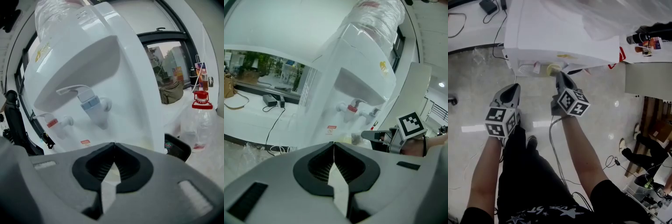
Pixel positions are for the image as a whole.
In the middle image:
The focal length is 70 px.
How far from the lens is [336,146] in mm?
98

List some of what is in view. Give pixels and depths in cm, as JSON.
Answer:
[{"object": "red tap", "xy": [351, 108], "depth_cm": 16.5}]

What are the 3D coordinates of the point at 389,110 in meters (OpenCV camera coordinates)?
(0.974, -0.018, 1.126)

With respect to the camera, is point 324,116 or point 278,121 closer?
point 324,116

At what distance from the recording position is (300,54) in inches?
19.42

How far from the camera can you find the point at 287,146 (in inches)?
19.94

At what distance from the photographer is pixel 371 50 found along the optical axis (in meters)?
0.12

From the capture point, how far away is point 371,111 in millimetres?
291

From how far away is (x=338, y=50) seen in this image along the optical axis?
0.329ft

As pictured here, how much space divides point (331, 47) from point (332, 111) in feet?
0.51

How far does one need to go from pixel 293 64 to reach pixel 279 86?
0.29m

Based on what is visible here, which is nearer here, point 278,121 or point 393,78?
point 393,78

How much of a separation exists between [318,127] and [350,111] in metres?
0.11

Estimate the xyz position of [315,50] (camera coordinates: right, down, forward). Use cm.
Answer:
(-19.8, -59.5, 52.6)

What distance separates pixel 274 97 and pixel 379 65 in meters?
0.76

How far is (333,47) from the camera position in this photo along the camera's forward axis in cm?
10.0

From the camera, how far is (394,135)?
0.485ft

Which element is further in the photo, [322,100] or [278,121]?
[278,121]
